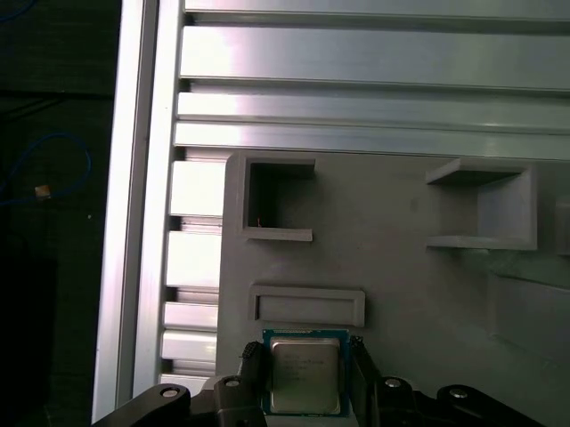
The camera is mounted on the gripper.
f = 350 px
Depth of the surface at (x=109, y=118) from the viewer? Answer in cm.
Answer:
109.2cm.
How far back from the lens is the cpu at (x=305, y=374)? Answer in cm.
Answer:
Roughly 14.6cm from the viewpoint.
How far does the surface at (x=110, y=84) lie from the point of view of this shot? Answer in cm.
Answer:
It's about 109.7cm away.
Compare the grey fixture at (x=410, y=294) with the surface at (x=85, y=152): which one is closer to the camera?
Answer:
The grey fixture at (x=410, y=294) sits closer.
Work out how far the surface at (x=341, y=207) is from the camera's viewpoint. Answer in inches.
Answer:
I'd say 7.4in.
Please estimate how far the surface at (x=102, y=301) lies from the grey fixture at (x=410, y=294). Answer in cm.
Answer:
~16.9cm
